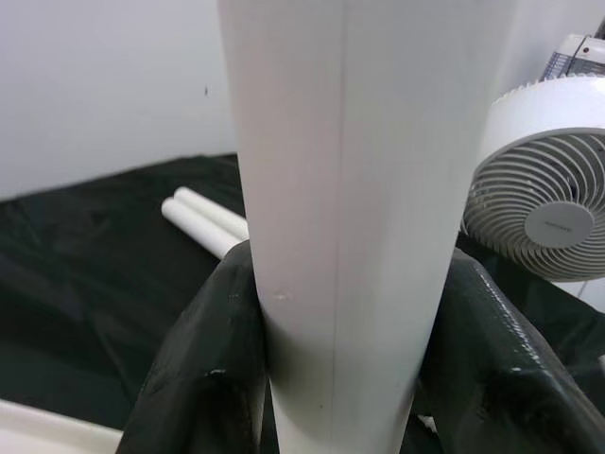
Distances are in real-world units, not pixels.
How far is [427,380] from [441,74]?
56mm

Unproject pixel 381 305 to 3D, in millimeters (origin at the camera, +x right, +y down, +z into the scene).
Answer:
(11, 12, 59)

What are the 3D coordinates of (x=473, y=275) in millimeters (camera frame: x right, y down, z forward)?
(30, 9, 70)

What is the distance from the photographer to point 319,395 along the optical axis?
2.82 inches

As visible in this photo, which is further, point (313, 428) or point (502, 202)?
point (502, 202)

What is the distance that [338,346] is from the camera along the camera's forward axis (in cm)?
6.3

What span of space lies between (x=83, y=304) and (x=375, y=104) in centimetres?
43.9

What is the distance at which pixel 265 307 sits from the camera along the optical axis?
0.07 metres

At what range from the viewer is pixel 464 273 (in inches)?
2.78

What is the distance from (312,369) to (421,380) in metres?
0.03

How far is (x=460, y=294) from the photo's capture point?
66 mm

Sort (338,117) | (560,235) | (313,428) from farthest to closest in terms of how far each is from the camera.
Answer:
(560,235)
(313,428)
(338,117)

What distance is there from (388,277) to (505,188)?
49.9 cm

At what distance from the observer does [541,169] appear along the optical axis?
459 millimetres

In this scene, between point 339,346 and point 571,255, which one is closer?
point 339,346

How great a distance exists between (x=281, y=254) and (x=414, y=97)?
0.03m

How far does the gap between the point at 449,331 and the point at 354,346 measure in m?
0.02

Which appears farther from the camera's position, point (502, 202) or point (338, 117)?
point (502, 202)

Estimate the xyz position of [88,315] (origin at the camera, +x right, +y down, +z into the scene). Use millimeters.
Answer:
(-225, 91, 393)

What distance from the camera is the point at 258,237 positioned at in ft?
0.20

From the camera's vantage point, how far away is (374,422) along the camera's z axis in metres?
0.08

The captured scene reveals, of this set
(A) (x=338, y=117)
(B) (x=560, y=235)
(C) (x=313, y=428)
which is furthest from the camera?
(B) (x=560, y=235)

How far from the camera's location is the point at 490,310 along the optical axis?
6.2 cm
